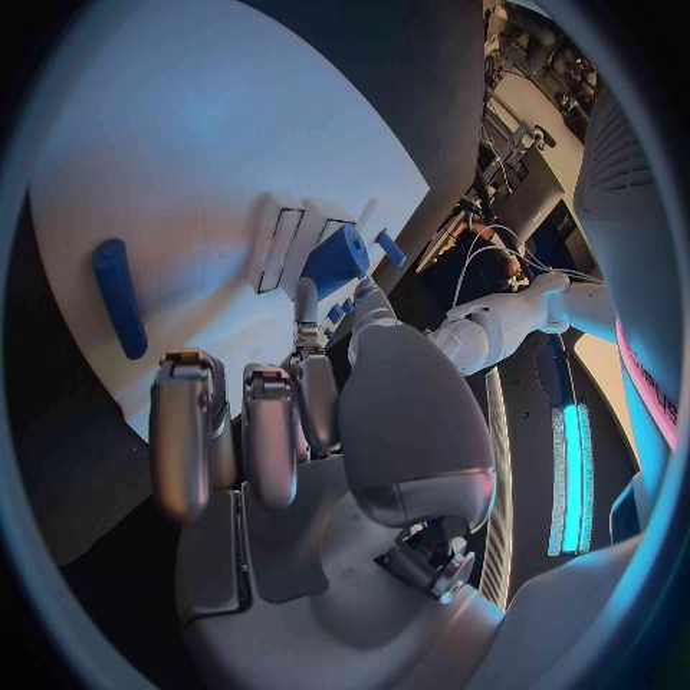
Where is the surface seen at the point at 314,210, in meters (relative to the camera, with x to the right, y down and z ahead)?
(-0.016, -0.068, 0.111)

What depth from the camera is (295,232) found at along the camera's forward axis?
0.111 metres

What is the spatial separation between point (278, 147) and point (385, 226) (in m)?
0.193

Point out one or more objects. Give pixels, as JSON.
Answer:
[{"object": "blue cylinder", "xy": [118, 295]}]

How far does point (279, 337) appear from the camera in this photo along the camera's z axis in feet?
0.779

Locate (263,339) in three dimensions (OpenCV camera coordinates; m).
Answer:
(-0.085, -0.004, 0.209)

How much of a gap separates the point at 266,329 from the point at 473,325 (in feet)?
1.087

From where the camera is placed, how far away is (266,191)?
0.088 metres

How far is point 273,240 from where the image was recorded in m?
0.104

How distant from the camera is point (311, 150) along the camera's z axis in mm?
87

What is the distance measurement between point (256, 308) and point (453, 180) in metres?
0.439

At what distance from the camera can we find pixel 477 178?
518mm

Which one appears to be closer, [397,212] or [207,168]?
[207,168]

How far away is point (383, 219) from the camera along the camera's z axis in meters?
0.214

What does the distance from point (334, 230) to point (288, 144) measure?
5.8 centimetres

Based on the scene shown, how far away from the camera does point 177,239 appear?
0.066 meters

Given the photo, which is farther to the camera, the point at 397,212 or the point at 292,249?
the point at 397,212

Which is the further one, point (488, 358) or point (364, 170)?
point (488, 358)
